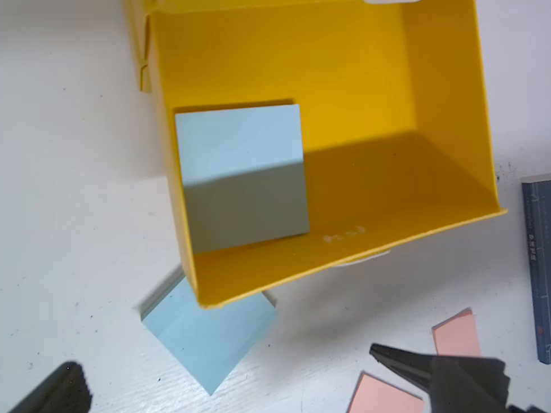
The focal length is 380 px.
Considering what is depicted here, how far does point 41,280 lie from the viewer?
0.267 m

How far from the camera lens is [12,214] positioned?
0.845 ft

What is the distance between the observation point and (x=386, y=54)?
0.263 meters

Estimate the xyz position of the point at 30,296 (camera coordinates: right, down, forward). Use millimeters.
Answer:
(-169, 57, 265)

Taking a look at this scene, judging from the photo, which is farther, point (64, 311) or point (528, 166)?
point (528, 166)

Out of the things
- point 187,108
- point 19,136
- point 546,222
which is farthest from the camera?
point 546,222

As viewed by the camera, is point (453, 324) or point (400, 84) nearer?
point (400, 84)

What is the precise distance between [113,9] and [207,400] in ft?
0.957

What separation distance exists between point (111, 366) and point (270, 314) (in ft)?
0.409

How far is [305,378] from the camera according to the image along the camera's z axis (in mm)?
343

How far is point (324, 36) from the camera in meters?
0.245

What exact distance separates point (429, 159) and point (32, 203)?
280mm

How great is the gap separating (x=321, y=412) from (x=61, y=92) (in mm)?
323

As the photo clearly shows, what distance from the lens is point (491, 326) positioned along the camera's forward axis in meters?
0.418

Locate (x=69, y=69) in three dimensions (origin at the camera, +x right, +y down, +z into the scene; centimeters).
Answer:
(-14.9, -9.3, 26.3)

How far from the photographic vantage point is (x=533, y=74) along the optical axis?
42.8cm

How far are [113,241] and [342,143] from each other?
0.179 m

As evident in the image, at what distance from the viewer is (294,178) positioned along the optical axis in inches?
9.38

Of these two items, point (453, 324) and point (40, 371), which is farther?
point (453, 324)

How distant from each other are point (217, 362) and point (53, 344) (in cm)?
11.8

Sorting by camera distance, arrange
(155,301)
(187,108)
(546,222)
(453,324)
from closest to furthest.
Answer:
(187,108) → (155,301) → (453,324) → (546,222)

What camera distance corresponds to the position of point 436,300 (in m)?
0.390

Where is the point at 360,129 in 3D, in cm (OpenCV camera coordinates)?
(5.8, -5.1, 26.0)
